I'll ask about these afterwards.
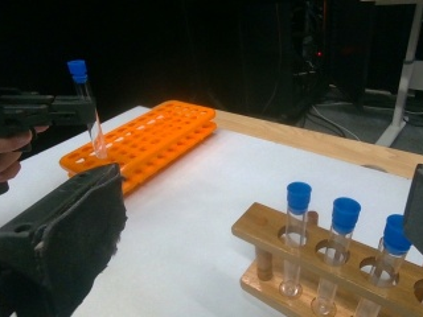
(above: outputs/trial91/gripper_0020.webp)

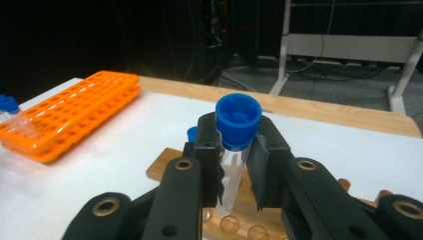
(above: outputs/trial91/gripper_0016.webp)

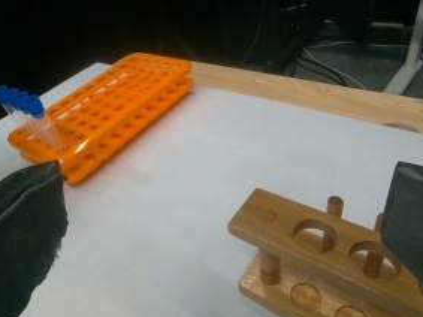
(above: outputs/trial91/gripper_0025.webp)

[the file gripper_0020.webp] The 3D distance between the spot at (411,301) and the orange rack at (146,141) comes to 16 inches.
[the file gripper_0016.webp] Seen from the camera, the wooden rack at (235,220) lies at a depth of 9 inches.
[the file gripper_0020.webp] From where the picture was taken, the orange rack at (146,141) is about 18 inches away.
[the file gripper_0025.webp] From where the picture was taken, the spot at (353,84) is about 62 inches away.
